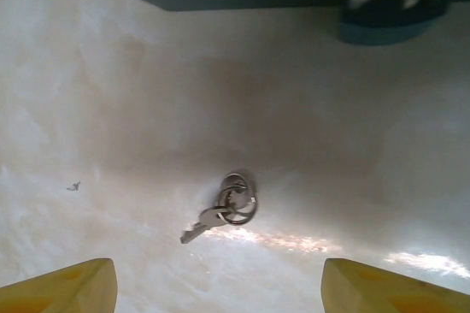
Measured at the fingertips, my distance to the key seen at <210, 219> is 5 centimeters.
